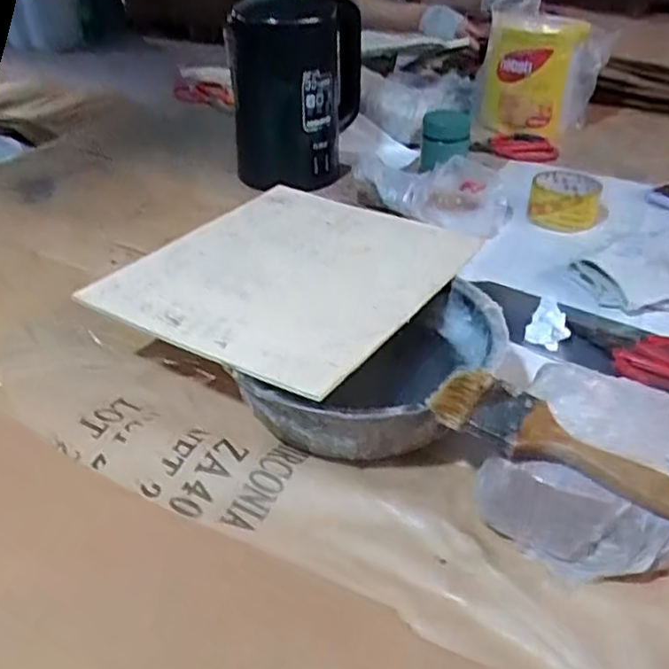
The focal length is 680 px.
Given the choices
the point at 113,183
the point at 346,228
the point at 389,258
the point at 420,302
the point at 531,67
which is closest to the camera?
the point at 420,302

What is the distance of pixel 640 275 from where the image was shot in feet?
2.33

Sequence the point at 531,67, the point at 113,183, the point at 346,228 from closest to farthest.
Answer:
1. the point at 346,228
2. the point at 113,183
3. the point at 531,67

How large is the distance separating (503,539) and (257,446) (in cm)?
18.7

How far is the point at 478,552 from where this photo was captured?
43.1 cm

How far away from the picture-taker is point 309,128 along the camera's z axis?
37.87 inches

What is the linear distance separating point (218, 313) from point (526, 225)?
502 millimetres

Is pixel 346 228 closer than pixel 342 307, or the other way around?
pixel 342 307

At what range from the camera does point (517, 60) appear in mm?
1270

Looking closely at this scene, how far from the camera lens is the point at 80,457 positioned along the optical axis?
507mm

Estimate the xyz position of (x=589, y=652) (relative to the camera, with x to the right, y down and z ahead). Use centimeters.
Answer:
(14.1, 17.6, 37.3)

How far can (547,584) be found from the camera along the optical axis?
16.12 inches

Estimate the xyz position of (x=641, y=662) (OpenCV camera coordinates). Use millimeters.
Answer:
(164, 176, 363)

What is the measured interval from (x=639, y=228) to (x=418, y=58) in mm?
999

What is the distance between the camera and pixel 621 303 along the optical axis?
2.299 ft

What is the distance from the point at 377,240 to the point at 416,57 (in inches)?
47.23

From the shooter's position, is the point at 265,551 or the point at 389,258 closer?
the point at 265,551

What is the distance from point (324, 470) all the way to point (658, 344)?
1.144ft

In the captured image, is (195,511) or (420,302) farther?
(420,302)

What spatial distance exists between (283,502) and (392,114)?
0.87 metres

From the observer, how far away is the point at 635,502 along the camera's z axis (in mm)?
390

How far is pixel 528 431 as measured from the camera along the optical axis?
41.7cm

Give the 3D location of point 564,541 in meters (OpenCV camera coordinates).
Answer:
(0.141, 0.127, 0.414)
